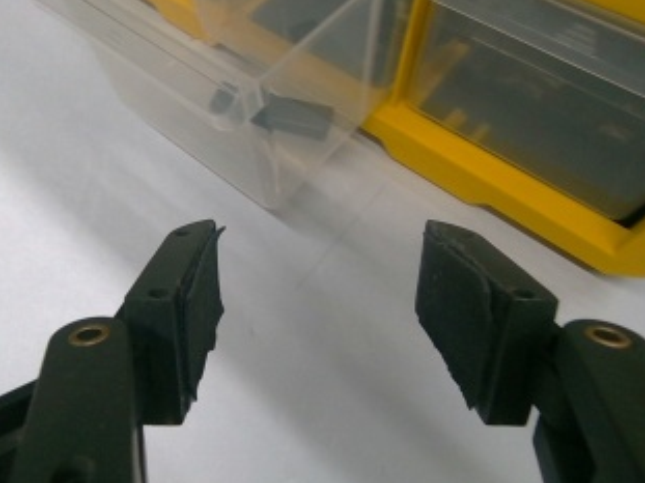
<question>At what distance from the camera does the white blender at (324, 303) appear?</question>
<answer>This photo doesn't show any white blender.</answer>
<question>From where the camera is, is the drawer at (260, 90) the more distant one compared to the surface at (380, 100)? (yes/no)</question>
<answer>no</answer>
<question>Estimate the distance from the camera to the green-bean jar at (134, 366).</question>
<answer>I can't see the green-bean jar here.</answer>
